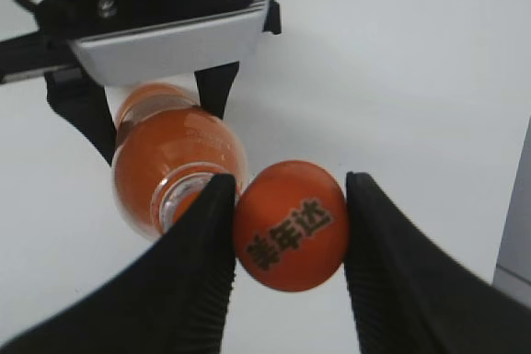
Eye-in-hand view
The real width of the cap at (292, 225) is roughly 2.7 cm.
The cap at (292, 225) is at a depth of 10.4 cm.
